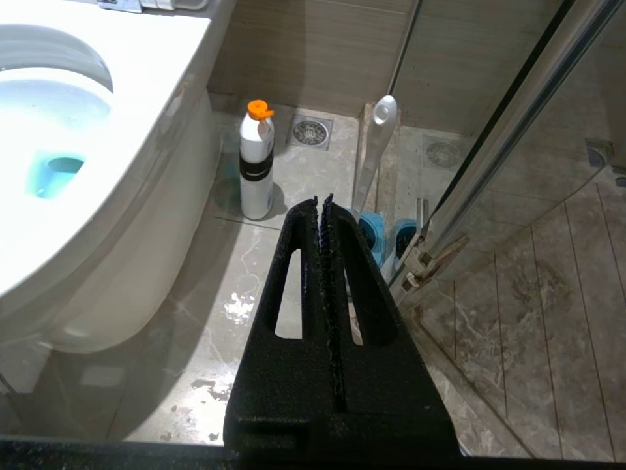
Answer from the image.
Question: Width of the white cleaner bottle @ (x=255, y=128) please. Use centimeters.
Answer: approx. 5.8 centimeters

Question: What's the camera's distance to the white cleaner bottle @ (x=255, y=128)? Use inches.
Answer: approx. 26.4 inches

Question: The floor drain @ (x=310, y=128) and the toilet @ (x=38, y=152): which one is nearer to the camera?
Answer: the toilet

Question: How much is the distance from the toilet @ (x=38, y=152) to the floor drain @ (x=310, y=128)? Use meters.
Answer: approx. 0.607 meters

